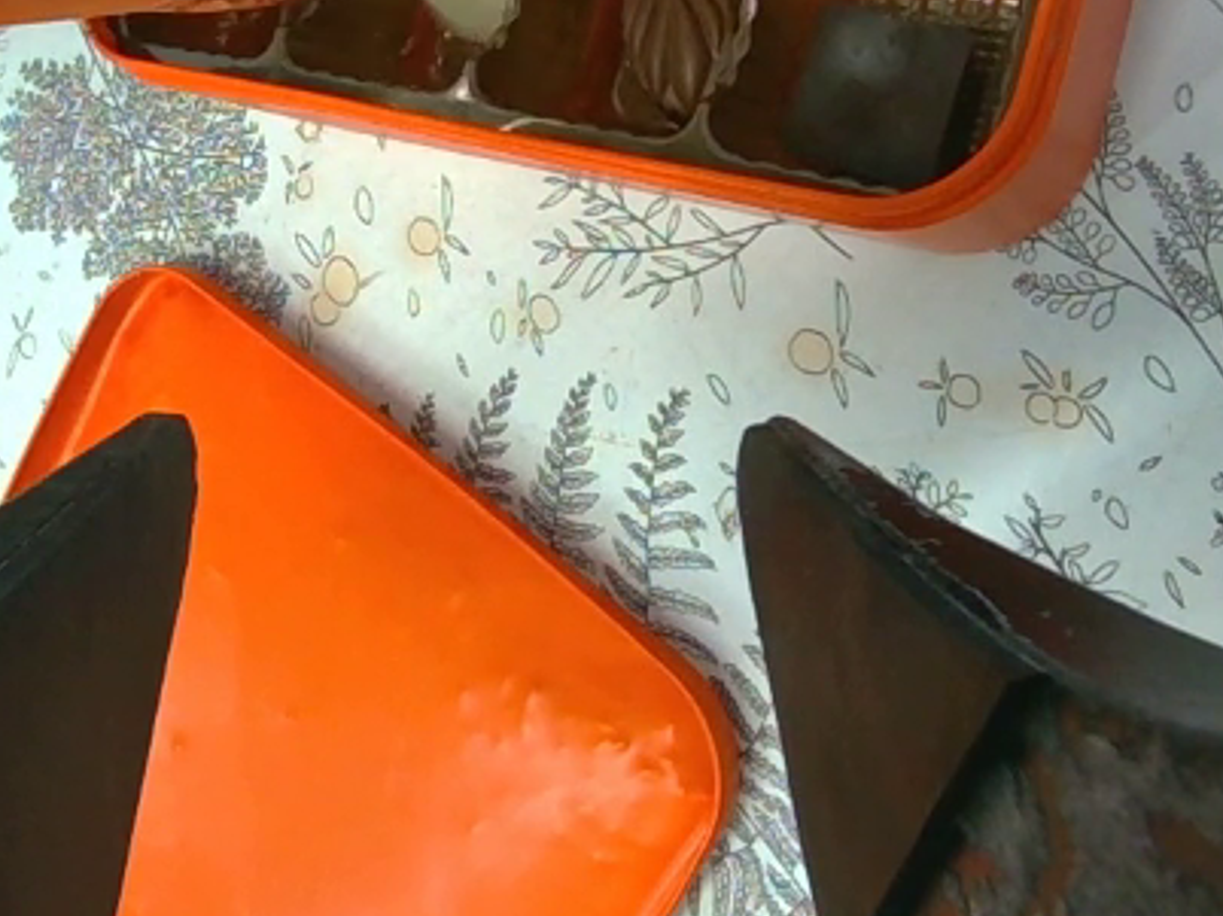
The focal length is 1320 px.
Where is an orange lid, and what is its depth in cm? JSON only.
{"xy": [436, 768], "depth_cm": 27.5}
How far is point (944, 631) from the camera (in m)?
0.085
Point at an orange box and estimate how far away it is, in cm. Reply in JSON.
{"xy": [1054, 1], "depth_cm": 16.9}
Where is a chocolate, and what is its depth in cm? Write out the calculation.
Position in the image: (874, 98)
Opposite edges: (802, 79), (953, 113)
Apparent size = sqrt((953 - 802)^2 + (113 - 79)^2) = 155 px
True size ≈ 2.5 cm
Distance = focal length * true size / apparent size = 1320 * 2.5 / 155 = 21.3 cm
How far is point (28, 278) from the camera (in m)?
0.353
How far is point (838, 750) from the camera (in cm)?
10.8
